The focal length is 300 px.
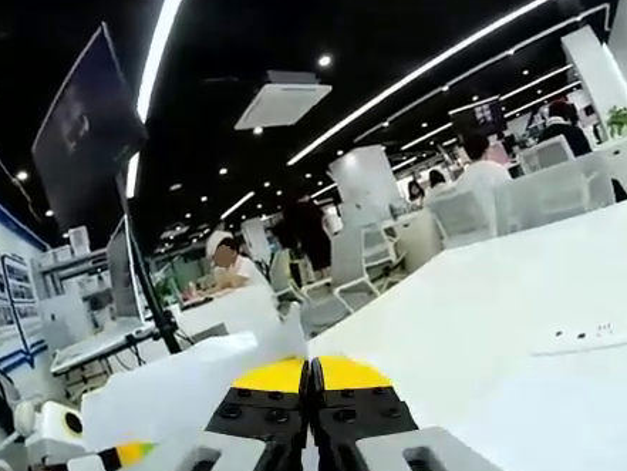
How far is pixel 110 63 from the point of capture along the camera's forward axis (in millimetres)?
488

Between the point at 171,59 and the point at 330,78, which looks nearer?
the point at 171,59

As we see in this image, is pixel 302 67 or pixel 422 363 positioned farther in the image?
pixel 302 67

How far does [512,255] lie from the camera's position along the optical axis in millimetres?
610

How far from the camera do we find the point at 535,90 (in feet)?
13.741

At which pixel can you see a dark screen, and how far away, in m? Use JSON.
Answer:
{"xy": [86, 131], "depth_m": 0.577}

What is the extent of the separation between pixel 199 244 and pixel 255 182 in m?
1.449

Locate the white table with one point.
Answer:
[566,419]

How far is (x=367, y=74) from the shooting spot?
3703 mm

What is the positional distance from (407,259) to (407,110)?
2.736m

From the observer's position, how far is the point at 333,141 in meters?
5.013

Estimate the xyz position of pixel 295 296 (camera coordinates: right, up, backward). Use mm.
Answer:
(-167, -558, -2700)

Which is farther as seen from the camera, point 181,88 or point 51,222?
point 51,222

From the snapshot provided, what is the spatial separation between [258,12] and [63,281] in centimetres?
558.7

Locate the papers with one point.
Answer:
(175,399)

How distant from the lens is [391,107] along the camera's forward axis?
468.0 centimetres

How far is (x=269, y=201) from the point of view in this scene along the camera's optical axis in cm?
516.2

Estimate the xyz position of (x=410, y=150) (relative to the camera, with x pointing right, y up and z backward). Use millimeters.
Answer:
(1653, 1444, -4799)

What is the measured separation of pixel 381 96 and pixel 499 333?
452.7 cm

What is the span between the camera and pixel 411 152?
4.767 meters
